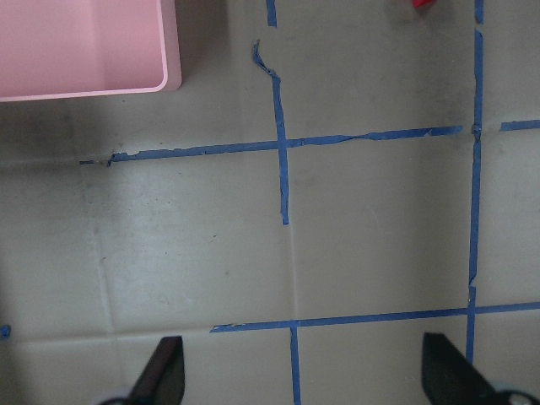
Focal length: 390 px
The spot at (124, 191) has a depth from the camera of 493 millimetres.
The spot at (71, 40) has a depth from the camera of 451 millimetres.
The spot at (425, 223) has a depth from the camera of 499 millimetres.
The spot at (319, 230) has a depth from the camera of 502 millimetres.
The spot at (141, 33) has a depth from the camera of 449 millimetres.
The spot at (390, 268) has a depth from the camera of 512 millimetres.
